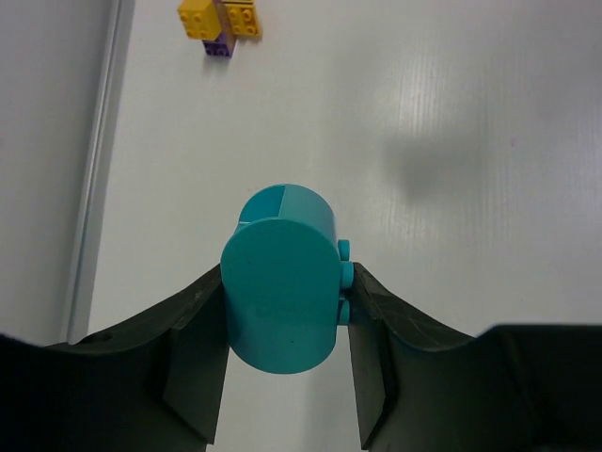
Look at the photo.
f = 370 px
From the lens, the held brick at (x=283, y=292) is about 11.6 cm away.
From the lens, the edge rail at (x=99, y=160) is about 46.2 cm away.
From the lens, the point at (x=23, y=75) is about 40.3 cm away.
